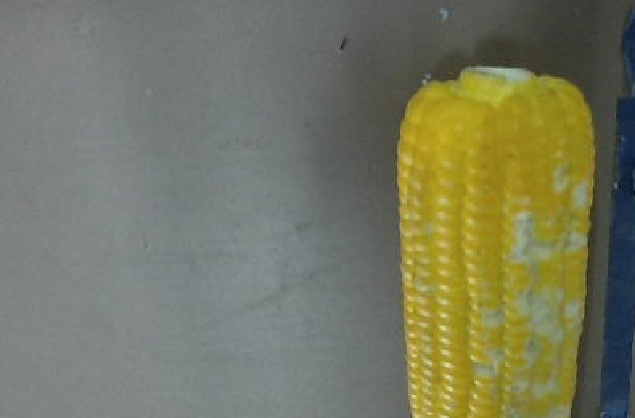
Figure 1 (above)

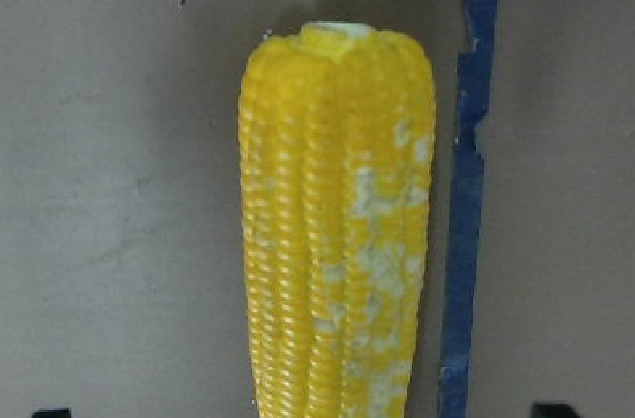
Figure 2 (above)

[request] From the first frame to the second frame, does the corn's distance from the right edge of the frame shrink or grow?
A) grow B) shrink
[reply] A
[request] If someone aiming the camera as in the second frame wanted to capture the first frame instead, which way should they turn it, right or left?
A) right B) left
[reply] B
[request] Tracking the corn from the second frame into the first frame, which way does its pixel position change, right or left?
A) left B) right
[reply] B
